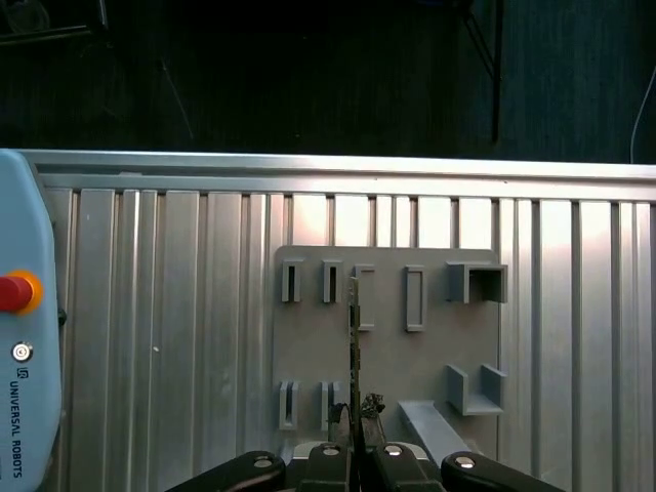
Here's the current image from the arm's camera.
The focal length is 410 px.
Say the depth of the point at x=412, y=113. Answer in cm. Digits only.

118.7

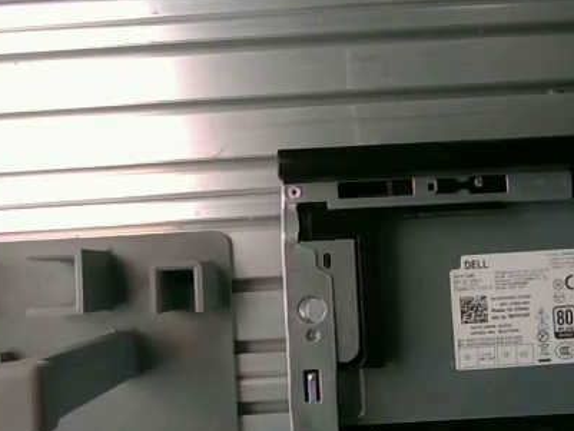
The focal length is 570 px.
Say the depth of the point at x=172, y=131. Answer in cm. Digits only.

38.2

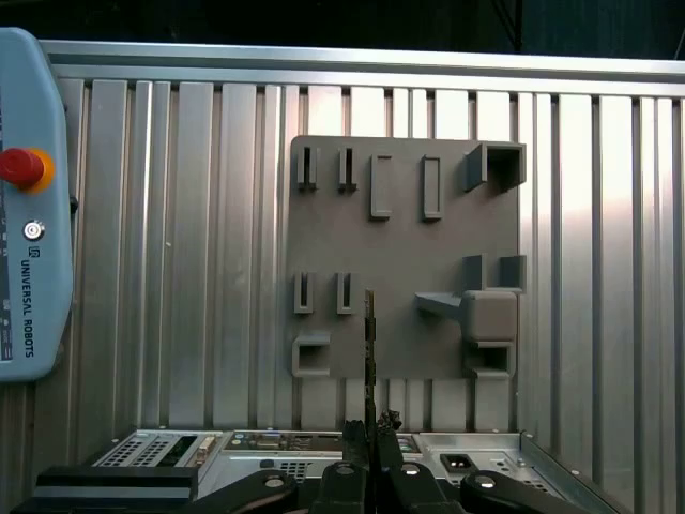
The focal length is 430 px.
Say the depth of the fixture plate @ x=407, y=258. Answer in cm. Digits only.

38.1

